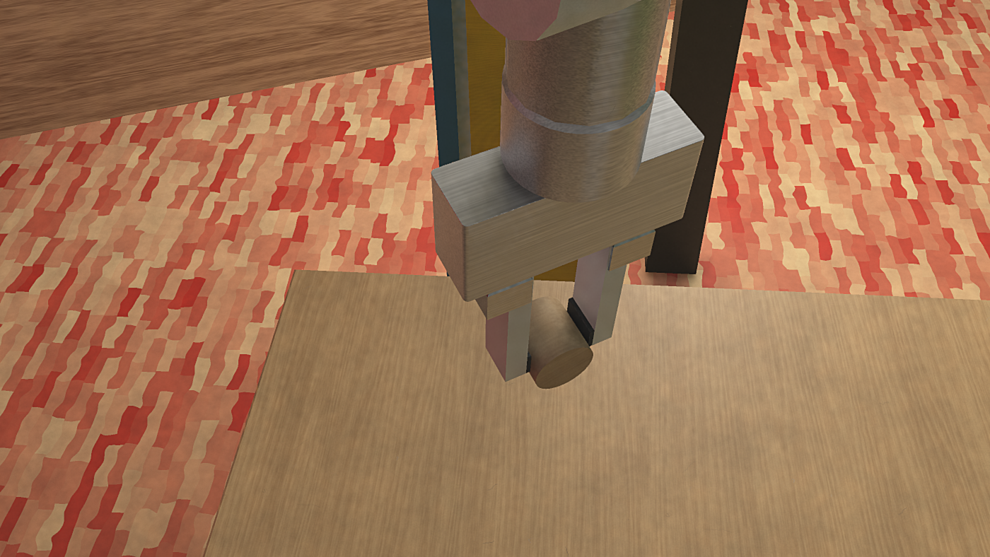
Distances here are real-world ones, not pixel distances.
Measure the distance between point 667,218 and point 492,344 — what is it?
108mm

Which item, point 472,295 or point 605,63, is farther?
point 472,295

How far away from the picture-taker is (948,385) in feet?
2.172

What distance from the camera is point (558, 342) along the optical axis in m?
0.459

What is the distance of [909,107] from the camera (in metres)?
2.400

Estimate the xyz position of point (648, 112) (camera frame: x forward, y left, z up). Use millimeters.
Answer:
(332, -53, 58)

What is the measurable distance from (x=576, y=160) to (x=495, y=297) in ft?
0.288

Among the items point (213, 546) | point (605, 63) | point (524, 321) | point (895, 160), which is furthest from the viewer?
point (895, 160)

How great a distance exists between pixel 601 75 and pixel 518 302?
133mm

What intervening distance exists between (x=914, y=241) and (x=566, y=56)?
196.5 cm

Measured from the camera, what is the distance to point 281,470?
24.45 inches

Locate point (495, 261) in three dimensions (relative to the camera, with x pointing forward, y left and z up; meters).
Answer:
(0.371, 0.000, 0.007)

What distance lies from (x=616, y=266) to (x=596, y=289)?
23mm

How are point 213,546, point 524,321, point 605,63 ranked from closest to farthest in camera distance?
point 605,63, point 524,321, point 213,546

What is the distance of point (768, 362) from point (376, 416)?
278 millimetres

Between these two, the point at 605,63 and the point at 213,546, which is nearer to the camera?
the point at 605,63

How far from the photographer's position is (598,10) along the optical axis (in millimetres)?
270

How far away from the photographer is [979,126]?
2.340 metres

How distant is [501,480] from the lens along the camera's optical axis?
61.3cm

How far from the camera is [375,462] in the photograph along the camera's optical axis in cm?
62.4

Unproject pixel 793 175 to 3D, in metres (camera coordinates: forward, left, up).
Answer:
(2.216, -0.693, 0.239)

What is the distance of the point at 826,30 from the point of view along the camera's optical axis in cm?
266.0
